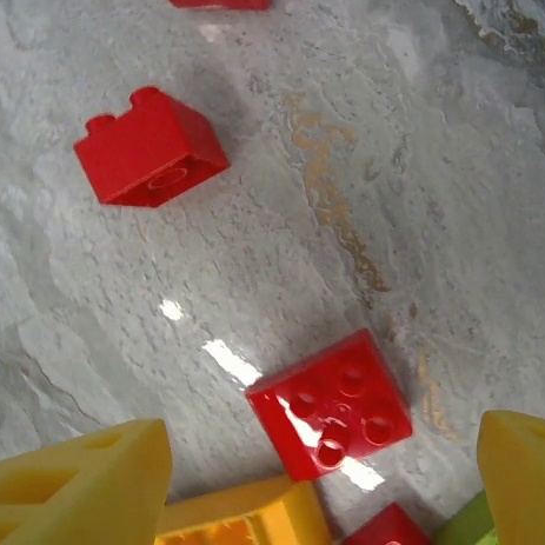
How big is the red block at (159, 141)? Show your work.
Actual size ≈ 4.0 cm
Opposite edges: (90, 180), (204, 116)
Size in the image = √((204 - 90)² + (180 - 116)²) = 131 px
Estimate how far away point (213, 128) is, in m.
0.155
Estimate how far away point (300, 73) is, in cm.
14.9
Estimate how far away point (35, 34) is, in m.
0.161
